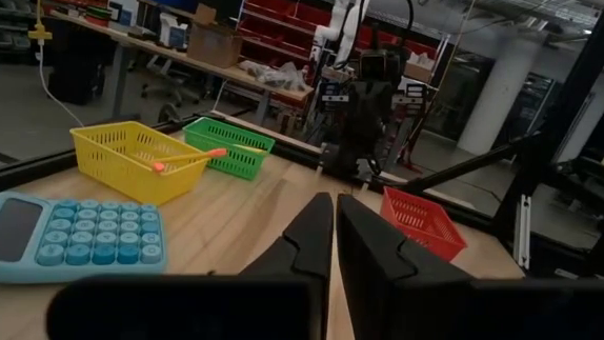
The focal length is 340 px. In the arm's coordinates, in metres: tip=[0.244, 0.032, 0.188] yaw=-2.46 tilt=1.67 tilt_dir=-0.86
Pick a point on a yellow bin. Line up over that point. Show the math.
Yellow bin: pixel (126, 167)
Going straight down, the gripper lands: below the picture
Offset right in the picture: about -0.197 m
Offset up in the picture: about 0.299 m
Picture right, in the arm's axes = (cos(yaw), sin(yaw)) = (cos(-2.46), sin(-2.46)) = (-0.777, -0.630)
Picture up, in the arm's axes = (-sin(yaw), cos(yaw)) = (0.630, -0.777)
Move = offset right * picture right + offset up * picture up = -0.197 * (-0.777, -0.630) + 0.299 * (0.630, -0.777) = (0.341, -0.108) m
Target = tip + move = (0.244, 0.032) + (0.341, -0.108) = (0.585, -0.076) m
Distance to move = sqrt(0.341^2 + (-0.108)^2) = 0.358 m
Already lined up (within 0.02 m)? 0.358 >= 0.02, so no
